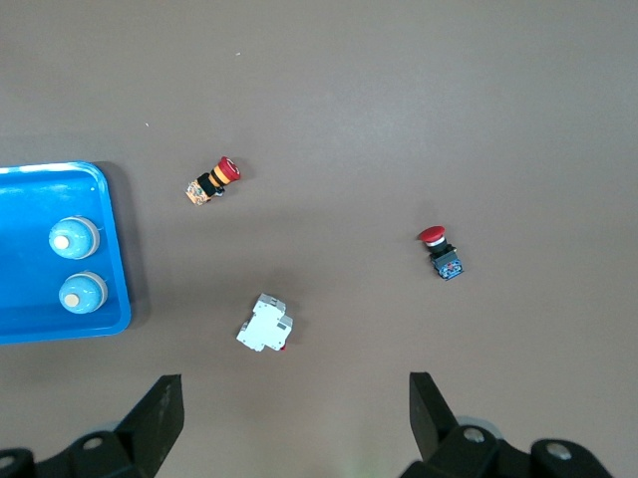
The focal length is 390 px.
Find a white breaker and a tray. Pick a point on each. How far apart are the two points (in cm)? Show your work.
White breaker: pixel (269, 328), depth ≈ 58.7 cm
Tray: pixel (41, 194), depth ≈ 57.9 cm
Offset across the image ≈ 40.1 cm
Depth offset = 58.7 - 57.9 = 0.8 cm
Straight-line distance = sqrt(offset across the image^2 + depth offset^2) = sqrt(40.1^2 + 0.8^2) = 40.1 cm
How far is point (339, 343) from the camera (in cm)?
63.1
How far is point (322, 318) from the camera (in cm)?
62.3
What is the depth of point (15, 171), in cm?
54.7
